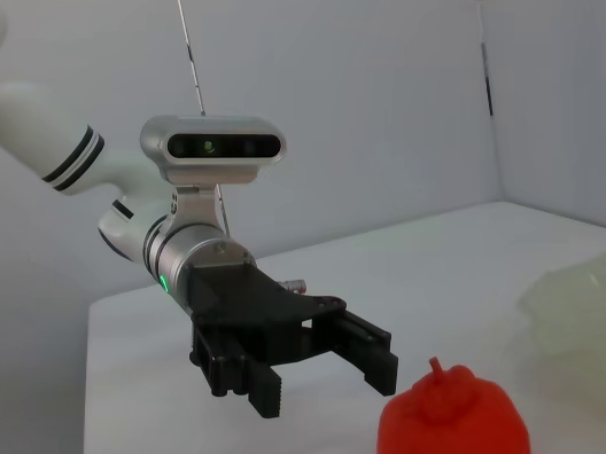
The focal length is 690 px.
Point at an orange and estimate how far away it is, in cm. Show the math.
Location: (451, 432)
Edge pixels: (381, 414), (519, 414)
Apparent size = 519 - 381 = 138 px
True size ≈ 7.9 cm
Distance = focal length * true size / apparent size = 690 * 7.9 / 138 = 39.5 cm
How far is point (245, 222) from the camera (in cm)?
94.0
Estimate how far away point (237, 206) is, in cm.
93.3
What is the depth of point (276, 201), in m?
0.943
